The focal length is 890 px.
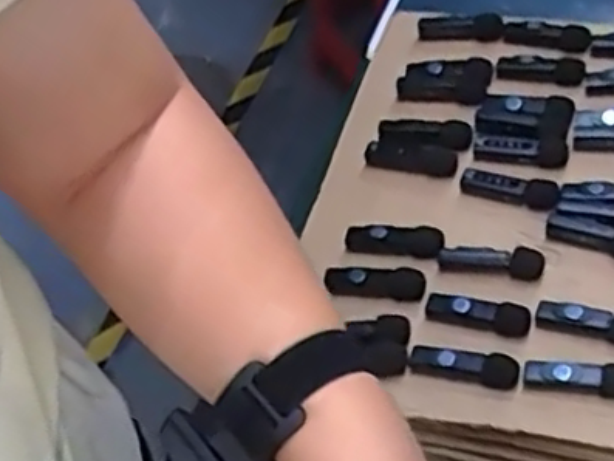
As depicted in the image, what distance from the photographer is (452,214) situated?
614mm

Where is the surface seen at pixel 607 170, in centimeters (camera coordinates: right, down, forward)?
(20.3, -4.1, 58.6)

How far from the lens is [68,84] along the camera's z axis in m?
0.34

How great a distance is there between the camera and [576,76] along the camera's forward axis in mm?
635

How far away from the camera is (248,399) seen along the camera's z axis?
0.36 meters

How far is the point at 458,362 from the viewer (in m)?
0.51

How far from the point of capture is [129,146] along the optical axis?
395mm

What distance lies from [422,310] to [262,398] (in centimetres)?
21.5

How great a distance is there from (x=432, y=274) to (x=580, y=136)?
14.4 cm

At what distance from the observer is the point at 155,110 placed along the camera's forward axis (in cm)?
38.8

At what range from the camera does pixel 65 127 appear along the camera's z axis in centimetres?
34.6

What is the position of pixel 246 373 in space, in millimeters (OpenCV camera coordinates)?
(-23, 59, 367)

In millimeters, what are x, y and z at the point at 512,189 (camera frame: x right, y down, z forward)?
(136, -27, 579)

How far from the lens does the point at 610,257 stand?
543 millimetres
